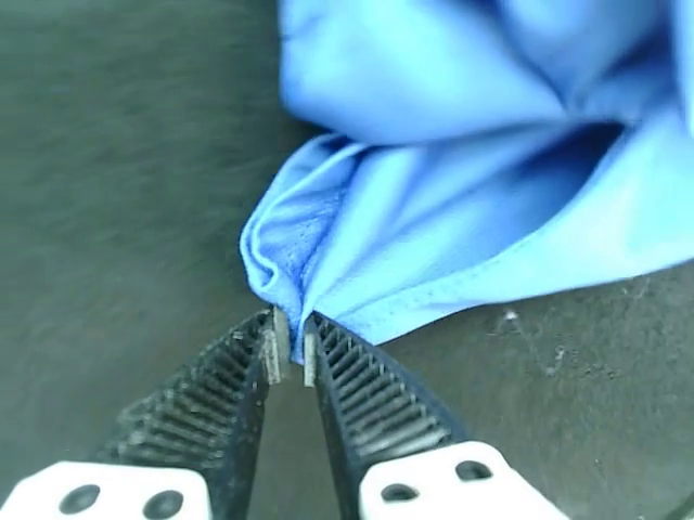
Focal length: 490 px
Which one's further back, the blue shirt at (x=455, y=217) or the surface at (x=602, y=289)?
surface at (x=602, y=289)
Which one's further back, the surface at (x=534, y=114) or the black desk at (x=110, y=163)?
black desk at (x=110, y=163)
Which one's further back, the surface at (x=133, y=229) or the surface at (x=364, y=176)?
surface at (x=133, y=229)
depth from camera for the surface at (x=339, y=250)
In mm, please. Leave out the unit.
125
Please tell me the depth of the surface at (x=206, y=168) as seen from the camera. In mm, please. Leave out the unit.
137
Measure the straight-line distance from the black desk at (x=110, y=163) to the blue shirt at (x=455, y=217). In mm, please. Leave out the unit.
95
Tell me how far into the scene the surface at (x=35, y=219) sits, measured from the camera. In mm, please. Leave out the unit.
143
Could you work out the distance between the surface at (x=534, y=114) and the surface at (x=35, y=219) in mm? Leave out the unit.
137
